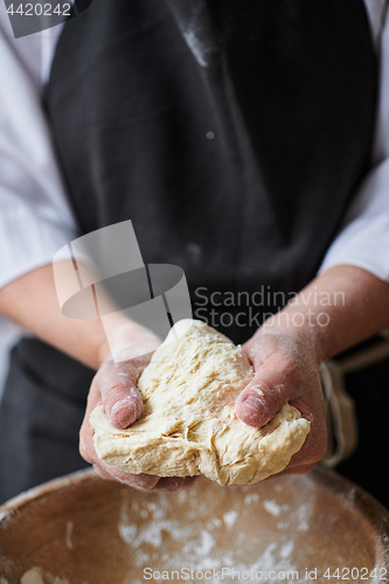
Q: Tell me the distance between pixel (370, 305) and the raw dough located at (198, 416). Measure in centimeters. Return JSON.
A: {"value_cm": 27}
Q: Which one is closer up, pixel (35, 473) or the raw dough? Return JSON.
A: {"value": "raw dough"}
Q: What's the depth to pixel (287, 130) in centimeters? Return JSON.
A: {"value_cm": 92}
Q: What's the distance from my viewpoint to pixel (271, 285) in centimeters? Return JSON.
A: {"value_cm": 96}
